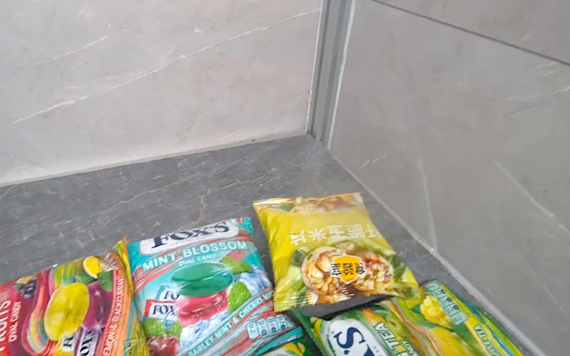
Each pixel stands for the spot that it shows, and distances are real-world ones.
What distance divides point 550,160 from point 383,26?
0.838ft

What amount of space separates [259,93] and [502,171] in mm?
342

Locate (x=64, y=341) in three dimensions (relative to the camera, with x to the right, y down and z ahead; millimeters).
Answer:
(-157, 109, 230)

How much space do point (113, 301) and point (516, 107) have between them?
1.295 ft

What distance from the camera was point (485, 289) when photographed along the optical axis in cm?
40.5

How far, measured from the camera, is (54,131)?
46.0 cm

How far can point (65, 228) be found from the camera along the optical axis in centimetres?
37.4

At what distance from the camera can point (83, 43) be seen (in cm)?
43.7

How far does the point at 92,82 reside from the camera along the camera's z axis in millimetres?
458

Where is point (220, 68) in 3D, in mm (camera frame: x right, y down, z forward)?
(-94, -141, 526)

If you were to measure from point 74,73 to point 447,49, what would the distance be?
0.434m

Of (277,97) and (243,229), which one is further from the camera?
(277,97)

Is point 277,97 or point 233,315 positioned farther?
point 277,97

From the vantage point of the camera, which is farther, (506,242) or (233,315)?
(506,242)

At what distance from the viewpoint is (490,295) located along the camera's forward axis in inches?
15.78

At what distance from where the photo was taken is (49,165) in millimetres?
471

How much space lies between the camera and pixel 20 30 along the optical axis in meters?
0.403

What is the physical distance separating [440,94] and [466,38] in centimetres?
5.7

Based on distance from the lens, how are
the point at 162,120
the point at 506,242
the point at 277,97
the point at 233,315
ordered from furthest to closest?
1. the point at 277,97
2. the point at 162,120
3. the point at 506,242
4. the point at 233,315

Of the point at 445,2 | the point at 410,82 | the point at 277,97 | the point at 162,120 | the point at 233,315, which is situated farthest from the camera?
the point at 277,97

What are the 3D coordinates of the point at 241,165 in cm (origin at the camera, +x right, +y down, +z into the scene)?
(-6.4, -1.3, 50.5)

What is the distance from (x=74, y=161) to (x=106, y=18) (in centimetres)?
18.1

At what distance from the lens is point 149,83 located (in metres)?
0.490
